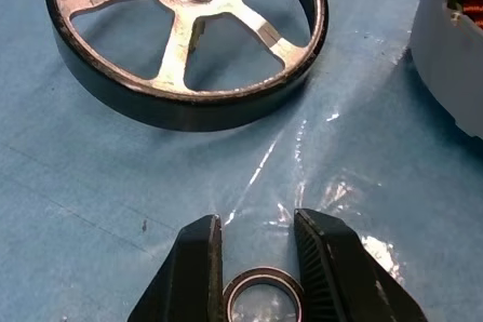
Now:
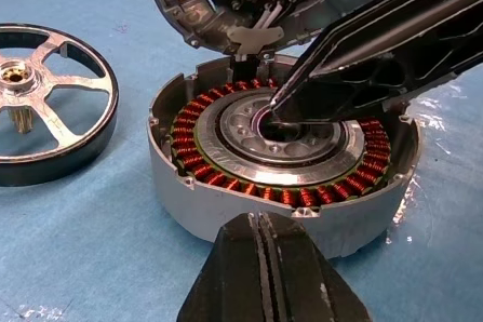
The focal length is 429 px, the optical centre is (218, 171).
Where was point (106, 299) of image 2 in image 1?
[438, 277]
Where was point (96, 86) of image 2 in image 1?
out of view
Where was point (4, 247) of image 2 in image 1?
[262, 218]
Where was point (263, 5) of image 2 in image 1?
out of view
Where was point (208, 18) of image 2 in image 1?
out of view
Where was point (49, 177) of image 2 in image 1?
[264, 111]
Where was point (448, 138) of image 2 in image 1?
out of view
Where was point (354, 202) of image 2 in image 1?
out of view
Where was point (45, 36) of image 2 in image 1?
out of view
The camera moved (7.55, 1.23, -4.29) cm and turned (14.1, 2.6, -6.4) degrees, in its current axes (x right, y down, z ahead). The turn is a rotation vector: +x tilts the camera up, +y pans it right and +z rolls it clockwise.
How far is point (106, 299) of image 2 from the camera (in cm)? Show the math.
Same point in image 1: (438, 277)
Lens distortion: small
Without the rotation = (438, 277) rotated by (-14.1, -2.6, 6.4) degrees = (415, 421)
Parallax in x = 415 - 106 = 309 px
Pixels from centre = 415 - 218 = 197 px
Depth = (focal length * move right - pixels from centre * move ahead) / parallax = (429 * 7.55 - 197 * (-4.29)) / 309 = (3238.95 - (-845.13)) / 309 = 4084.08 / 309 = 13.2 cm
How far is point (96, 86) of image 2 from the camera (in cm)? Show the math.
Same point in image 1: out of view, so can't triangulate
Depth by eye: about 19.0 cm
